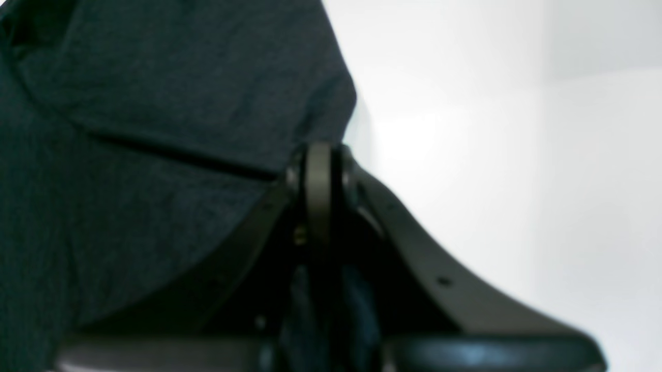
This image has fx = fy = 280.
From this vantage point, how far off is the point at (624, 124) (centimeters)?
13.9 cm
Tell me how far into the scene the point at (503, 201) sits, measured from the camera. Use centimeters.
12.9 cm
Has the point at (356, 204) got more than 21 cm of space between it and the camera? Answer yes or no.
no
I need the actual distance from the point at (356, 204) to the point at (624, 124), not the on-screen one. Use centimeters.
15.1 cm
